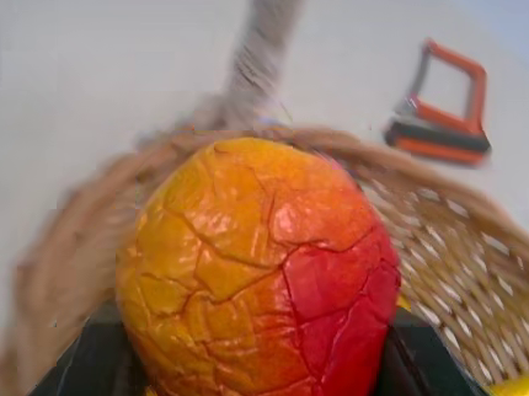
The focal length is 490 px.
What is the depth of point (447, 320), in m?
0.21
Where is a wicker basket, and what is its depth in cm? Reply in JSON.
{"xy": [513, 314], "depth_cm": 19.4}
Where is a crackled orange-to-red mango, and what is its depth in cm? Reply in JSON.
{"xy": [258, 279], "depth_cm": 6.6}
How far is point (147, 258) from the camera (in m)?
0.07
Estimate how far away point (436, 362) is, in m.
0.07
